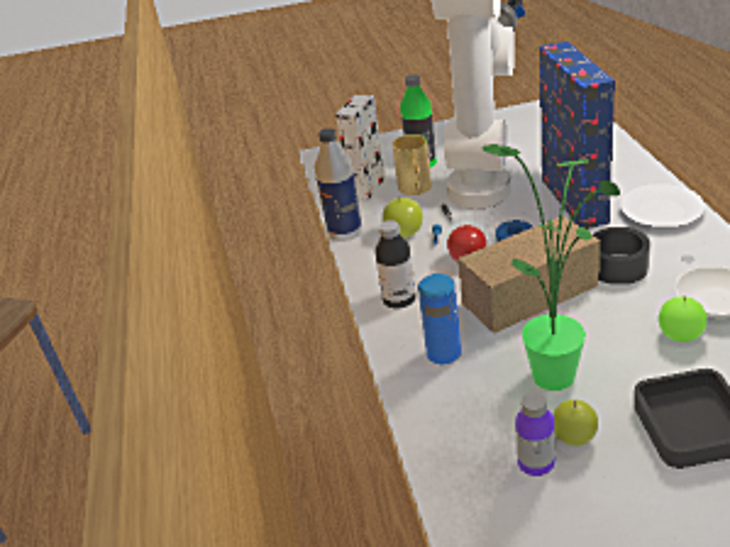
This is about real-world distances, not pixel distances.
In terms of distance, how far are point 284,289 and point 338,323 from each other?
296mm

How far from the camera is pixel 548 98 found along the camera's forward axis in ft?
4.838

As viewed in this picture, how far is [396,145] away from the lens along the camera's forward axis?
1.632 m

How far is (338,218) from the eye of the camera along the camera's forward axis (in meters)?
1.510

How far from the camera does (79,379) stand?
8.806 feet

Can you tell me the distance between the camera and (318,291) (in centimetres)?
288.3

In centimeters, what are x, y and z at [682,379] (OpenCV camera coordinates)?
(43.0, 14.3, 109.7)

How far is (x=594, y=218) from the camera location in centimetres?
144.8

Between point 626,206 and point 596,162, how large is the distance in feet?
0.448

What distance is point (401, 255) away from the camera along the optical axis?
1.297m

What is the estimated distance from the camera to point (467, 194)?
155.0 centimetres

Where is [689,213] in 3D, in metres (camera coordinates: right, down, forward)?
(0.577, -0.107, 1.437)

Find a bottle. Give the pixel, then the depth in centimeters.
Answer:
(394,267), 130.4 centimeters

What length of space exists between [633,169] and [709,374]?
2.021 ft

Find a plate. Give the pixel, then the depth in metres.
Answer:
(662, 206), 1.477 metres

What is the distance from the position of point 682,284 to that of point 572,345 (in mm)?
281
